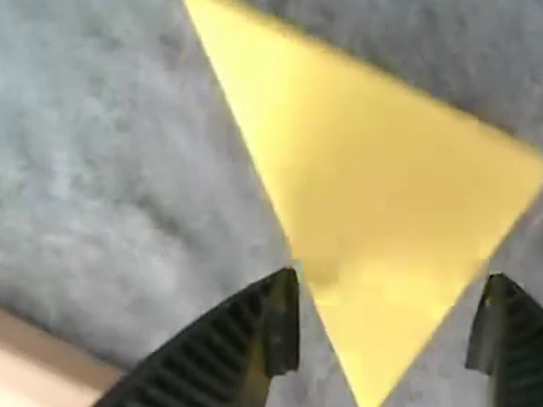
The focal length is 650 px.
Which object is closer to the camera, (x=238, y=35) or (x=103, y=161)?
(x=238, y=35)

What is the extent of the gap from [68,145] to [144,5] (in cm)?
3.1

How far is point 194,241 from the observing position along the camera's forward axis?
13.4 cm

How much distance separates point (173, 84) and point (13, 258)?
5.2 cm

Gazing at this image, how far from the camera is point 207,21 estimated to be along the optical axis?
0.110m

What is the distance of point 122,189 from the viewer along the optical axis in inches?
5.17

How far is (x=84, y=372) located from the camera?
0.146 metres

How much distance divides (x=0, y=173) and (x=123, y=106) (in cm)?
2.9

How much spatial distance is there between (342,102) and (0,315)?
0.087m

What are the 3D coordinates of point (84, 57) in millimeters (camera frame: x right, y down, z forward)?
(-33, -26, 120)

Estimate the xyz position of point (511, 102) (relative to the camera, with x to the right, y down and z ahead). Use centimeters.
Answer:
(4.3, -1.8, 11.3)

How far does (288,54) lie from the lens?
108 millimetres

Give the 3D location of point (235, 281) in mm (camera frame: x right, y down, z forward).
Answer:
(-7, 16, 138)

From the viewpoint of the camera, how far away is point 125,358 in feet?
0.494

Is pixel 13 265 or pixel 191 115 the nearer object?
pixel 191 115

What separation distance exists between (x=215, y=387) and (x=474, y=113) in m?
0.065

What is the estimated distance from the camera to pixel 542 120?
0.374ft

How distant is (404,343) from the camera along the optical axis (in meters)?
0.122

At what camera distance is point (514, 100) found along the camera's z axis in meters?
0.113

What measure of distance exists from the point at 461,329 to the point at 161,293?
0.210 feet

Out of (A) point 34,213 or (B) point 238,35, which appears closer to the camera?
(B) point 238,35
